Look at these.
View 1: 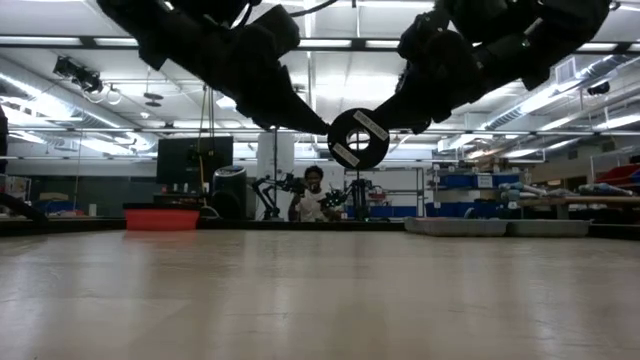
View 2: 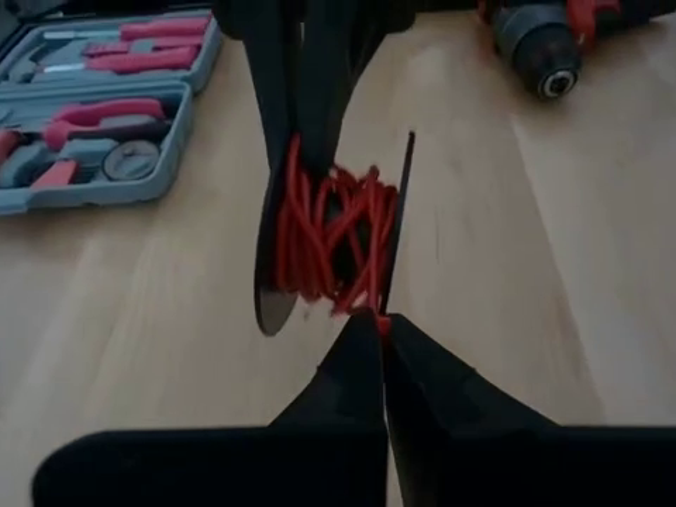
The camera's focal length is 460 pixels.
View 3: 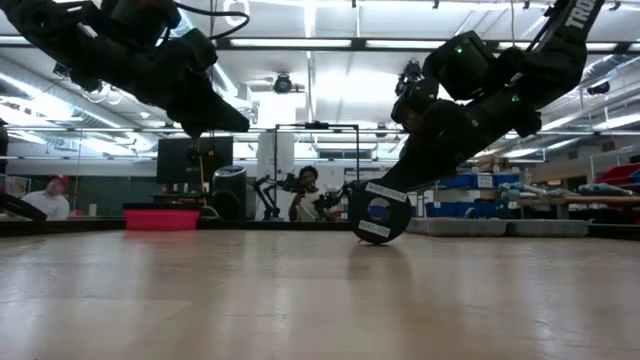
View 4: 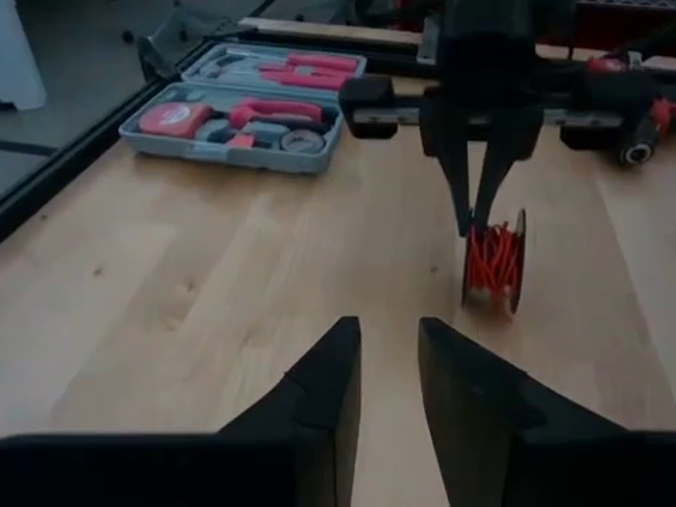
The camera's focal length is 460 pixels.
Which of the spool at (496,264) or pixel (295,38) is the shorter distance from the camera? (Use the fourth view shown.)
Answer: The spool at (496,264)
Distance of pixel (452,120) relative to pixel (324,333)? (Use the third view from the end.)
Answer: 20.5 cm
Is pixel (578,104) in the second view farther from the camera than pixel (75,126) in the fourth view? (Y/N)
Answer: N
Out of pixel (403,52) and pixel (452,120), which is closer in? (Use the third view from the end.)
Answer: Pixel (452,120)
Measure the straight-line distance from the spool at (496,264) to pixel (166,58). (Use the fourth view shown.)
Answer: 47.7 cm
